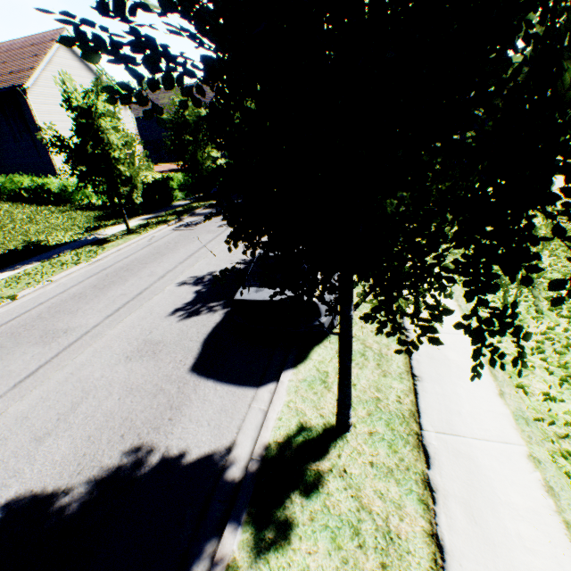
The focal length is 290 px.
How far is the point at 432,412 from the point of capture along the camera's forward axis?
4.02m

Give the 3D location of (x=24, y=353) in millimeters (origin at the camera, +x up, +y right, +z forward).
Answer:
(-1473, -5631, 6160)

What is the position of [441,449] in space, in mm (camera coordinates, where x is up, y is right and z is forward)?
(-2042, 1942, 3561)

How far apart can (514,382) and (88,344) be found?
26.6ft

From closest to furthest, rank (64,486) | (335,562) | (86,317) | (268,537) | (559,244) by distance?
(335,562), (268,537), (64,486), (86,317), (559,244)

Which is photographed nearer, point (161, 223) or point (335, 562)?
point (335, 562)

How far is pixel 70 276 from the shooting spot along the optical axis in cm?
998

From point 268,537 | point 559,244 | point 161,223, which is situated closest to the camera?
point 268,537

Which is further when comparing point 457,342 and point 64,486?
point 457,342

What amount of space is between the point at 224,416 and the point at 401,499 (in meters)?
2.56

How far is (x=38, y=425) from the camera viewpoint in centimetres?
448

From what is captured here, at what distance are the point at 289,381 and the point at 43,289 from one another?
9105mm

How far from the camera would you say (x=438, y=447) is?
358cm

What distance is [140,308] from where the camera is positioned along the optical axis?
24.7 ft

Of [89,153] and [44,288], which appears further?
[89,153]

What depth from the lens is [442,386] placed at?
14.4ft

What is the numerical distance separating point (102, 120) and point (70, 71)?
2048 cm

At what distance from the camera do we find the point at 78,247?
12.6m

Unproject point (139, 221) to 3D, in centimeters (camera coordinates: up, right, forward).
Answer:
(360, -824, 1612)

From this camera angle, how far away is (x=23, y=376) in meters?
5.53

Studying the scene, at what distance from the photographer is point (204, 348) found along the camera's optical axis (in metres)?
5.84

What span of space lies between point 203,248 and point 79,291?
4.36m

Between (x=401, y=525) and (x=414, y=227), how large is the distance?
3.09 meters
